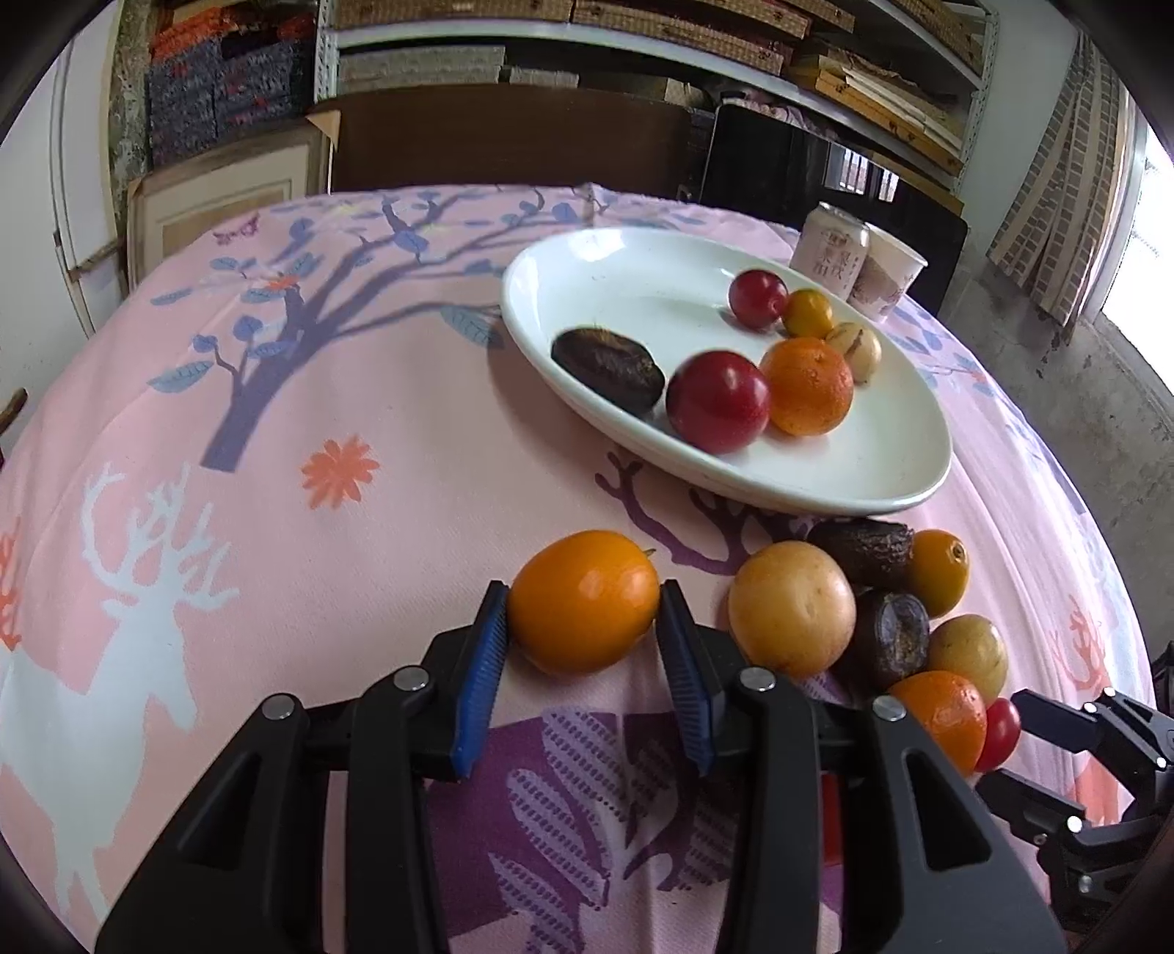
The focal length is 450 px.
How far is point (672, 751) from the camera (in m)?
0.110
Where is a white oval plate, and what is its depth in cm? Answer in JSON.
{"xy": [844, 470], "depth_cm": 19.0}
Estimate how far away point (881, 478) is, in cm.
18.7
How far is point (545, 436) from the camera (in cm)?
18.1
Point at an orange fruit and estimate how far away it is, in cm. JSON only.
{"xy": [584, 602], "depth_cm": 10.4}
